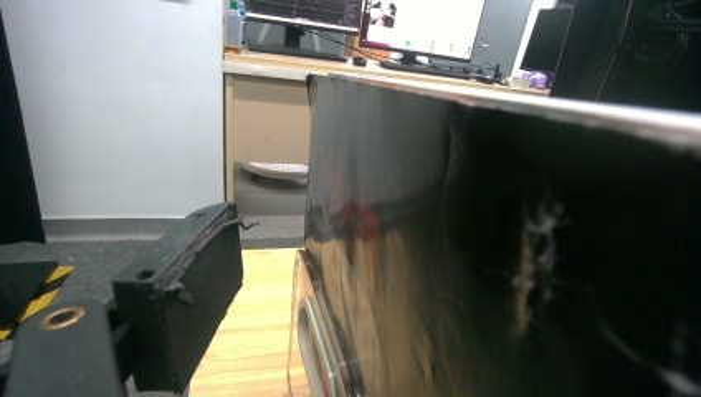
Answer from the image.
* **the surface at column 273, row 285 vs the surface at column 217, row 131 farther:** the surface at column 217, row 131
* **range to the surface at column 70, row 111:** 1.23 m
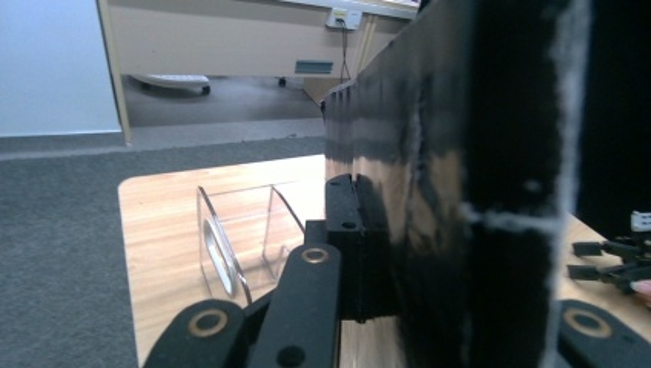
* **the surface at column 224, row 69 vs the surface at column 223, row 86 farther:** the surface at column 223, row 86
* **range to the surface at column 232, row 129:** 1.78 m
